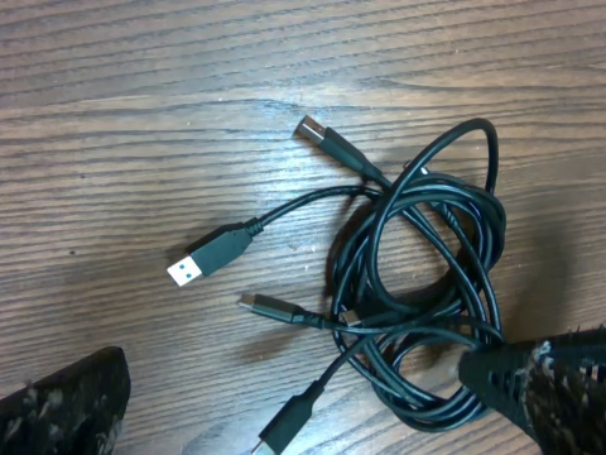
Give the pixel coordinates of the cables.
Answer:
[422,291]

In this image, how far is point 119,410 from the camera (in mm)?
97

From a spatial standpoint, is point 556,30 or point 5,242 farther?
point 556,30

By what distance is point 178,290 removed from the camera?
20.6 centimetres

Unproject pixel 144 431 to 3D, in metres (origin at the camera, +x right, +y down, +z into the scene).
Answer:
(-0.077, 0.100, 0.205)

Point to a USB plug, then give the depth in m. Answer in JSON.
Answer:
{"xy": [191, 268], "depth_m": 0.198}

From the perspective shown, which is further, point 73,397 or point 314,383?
point 314,383

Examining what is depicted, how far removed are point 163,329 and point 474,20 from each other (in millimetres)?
239

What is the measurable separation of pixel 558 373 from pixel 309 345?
149mm

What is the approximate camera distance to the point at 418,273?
22.8 centimetres

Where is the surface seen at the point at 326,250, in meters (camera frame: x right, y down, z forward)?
(0.013, 0.012, 0.218)

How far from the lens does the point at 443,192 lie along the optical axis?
0.689 ft

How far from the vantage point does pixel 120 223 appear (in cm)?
20.0

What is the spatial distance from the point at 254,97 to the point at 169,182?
5.9cm

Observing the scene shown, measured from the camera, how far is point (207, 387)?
21.0cm

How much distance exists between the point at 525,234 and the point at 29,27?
278 mm

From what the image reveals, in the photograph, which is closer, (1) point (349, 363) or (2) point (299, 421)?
(2) point (299, 421)

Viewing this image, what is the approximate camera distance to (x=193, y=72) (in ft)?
0.669

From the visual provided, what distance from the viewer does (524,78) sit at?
237mm
